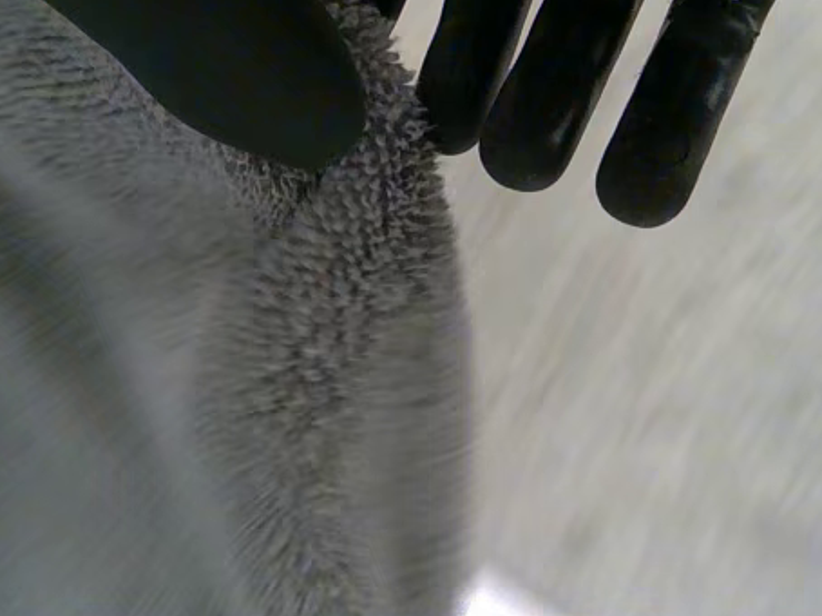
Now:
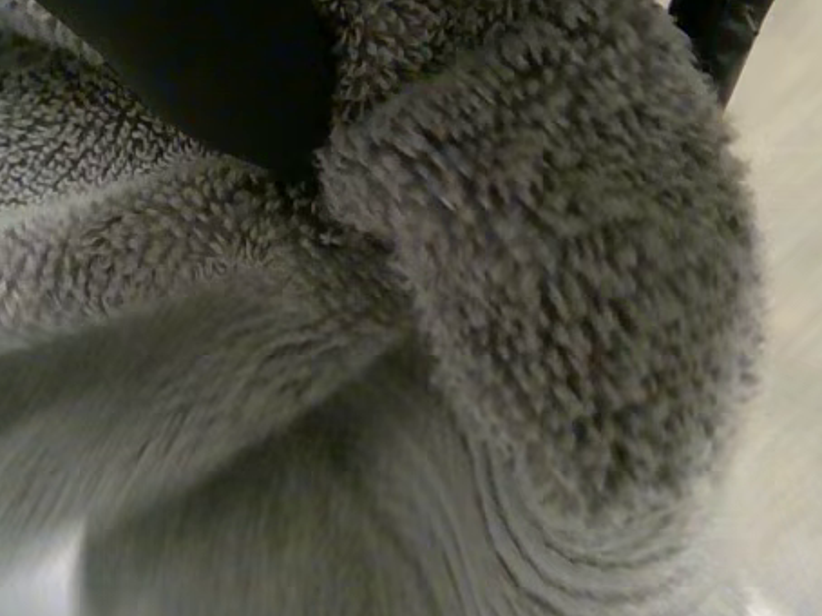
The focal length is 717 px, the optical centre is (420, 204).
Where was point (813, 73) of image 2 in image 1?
[736, 283]
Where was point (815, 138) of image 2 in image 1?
[746, 341]
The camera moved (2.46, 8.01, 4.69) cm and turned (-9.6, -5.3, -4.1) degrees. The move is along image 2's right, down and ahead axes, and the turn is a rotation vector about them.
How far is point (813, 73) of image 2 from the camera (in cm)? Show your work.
Same point in image 1: (736, 283)
Lens distortion: small
Corrected for the turn = (736, 283) rotated by (9.6, 5.3, 4.1) degrees = (814, 189)
Parallax in y = 189 - 73 = 116 px
Pixels from centre = 189 - 204 = -15 px
Depth = (focal length * move down - pixels from centre * move ahead) / parallax = (717 * 8.01 - (-15) * 4.69) / 116 = (5743.17 - (-70.35)) / 116 = 5813.52 / 116 = 50.1 cm
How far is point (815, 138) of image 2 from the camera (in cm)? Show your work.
Same point in image 1: (746, 341)
Lens distortion: small
Corrected for the turn = (746, 341) rotated by (9.6, 5.3, 4.1) degrees = (815, 249)
Parallax in y = 249 - 138 = 111 px
Pixels from centre = 249 - 204 = 45 px
Depth = (focal length * move down - pixels from centre * move ahead) / parallax = (717 * 8.01 - 45 * 4.69) / 111 = (5743.17 - 211.05) / 111 = 5532.12 / 111 = 49.8 cm
